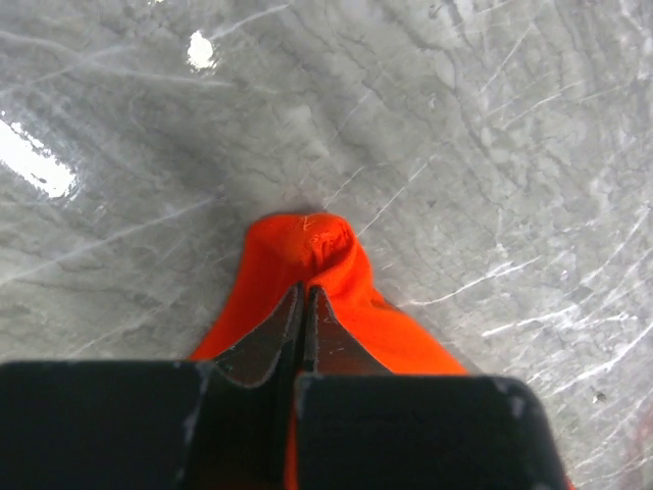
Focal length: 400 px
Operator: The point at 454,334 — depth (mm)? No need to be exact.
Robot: About 235 mm.
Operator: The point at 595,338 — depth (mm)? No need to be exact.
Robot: About 305 mm.
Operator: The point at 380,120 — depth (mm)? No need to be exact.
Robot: About 159 mm.
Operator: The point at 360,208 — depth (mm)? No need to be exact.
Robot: About 173 mm.
